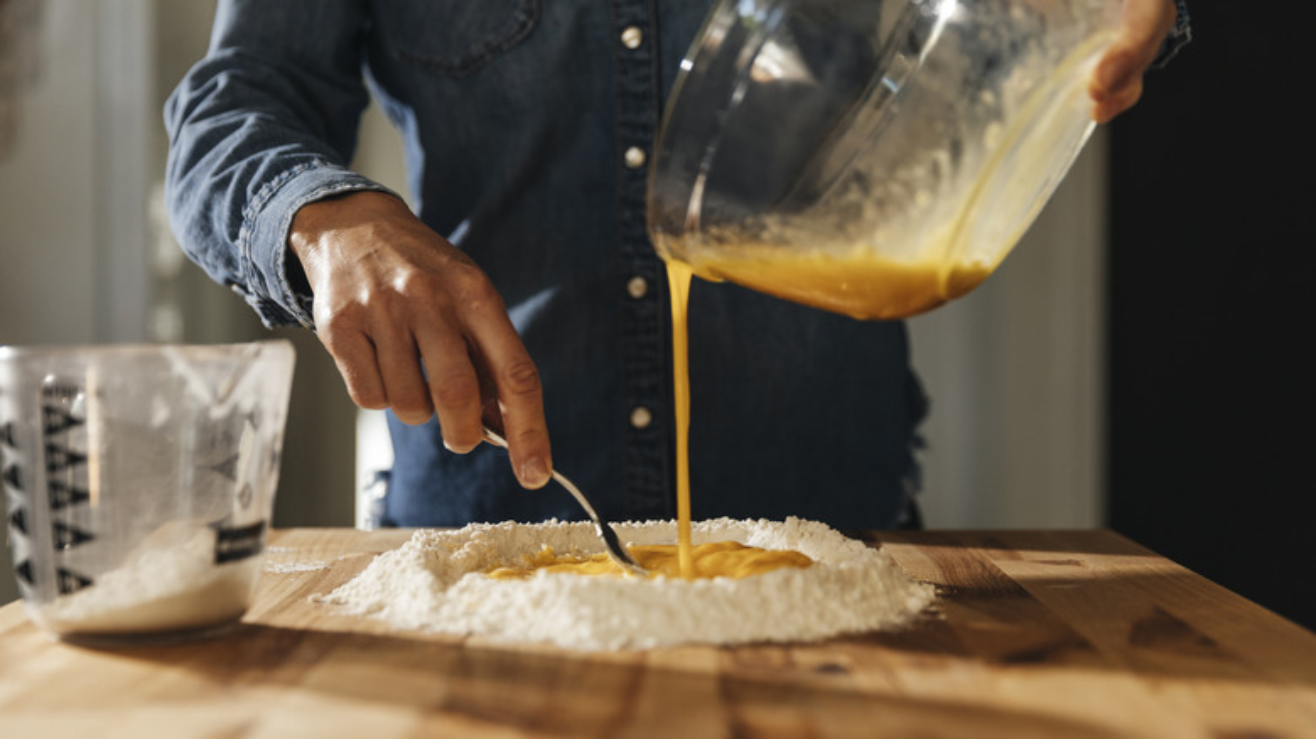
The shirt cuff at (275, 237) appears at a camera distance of one hundred five centimetres.
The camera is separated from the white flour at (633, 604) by eighty-seven centimetres.
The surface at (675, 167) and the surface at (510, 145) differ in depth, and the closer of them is the surface at (675, 167).
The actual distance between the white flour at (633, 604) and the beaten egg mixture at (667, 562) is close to fourteen centimetres.
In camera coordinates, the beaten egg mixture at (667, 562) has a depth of one hundred centimetres.
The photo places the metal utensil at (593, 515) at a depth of one hundred two centimetres.
